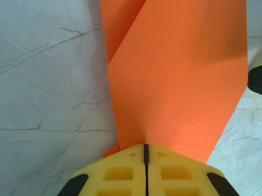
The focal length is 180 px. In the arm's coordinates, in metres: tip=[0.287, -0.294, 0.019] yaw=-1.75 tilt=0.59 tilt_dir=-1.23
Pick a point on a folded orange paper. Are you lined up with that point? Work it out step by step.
Folded orange paper: at (180, 66)
Where the gripper would land: (143, 151)
Error right in the image: about 0.018 m
Error up in the image: about 0.044 m
Image right, in the arm's axes = (cos(yaw), sin(yaw)) = (cos(-1.75), sin(-1.75)) = (-0.178, -0.984)
Image up, in the arm's axes = (-sin(yaw), cos(yaw)) = (0.984, -0.178)
Move = error right * image right + error up * image up = 0.018 * (-0.178, -0.984) + 0.044 * (0.984, -0.178) = (0.040, -0.026) m
Target = tip + move = (0.287, -0.294) + (0.040, -0.026) = (0.327, -0.320) m
Distance to move = sqrt(0.040^2 + (-0.026)^2) = 0.048 m
Lined up (within 0.02 m)? 0.048 >= 0.02, so no
